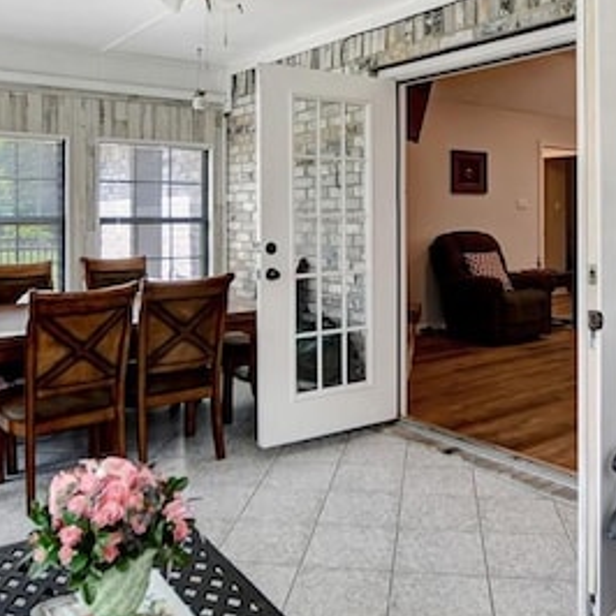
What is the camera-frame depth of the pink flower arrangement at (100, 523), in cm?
133.5
